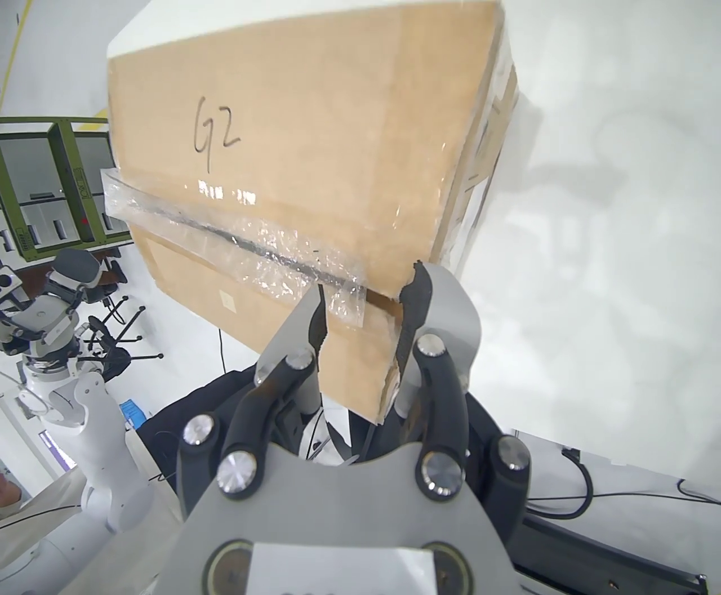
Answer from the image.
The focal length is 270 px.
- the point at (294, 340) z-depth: 9.6 centimetres
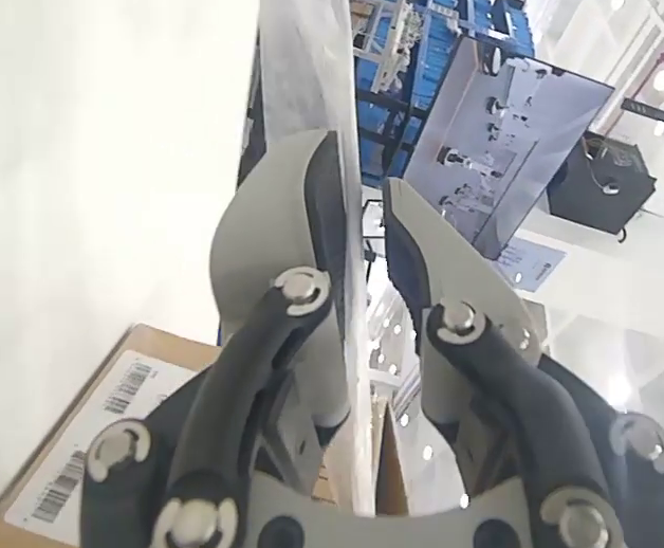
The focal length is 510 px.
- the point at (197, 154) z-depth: 34.9 centimetres
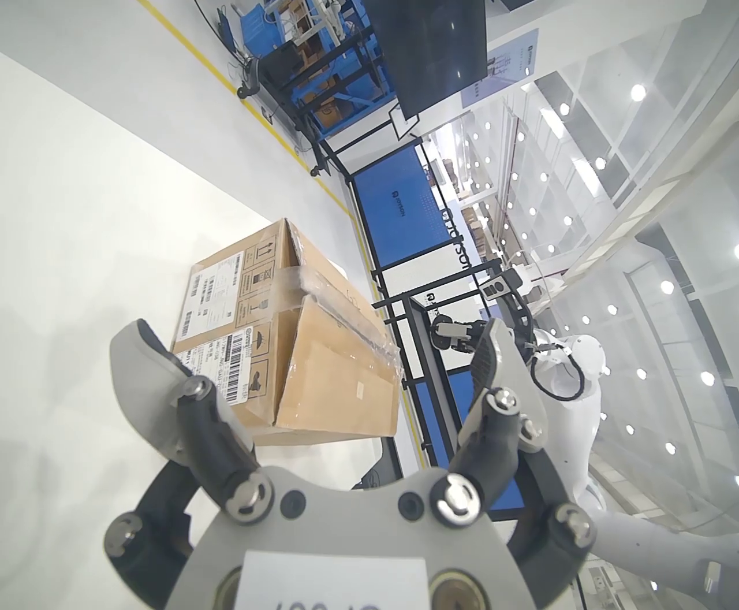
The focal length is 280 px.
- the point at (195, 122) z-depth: 143.2 centimetres
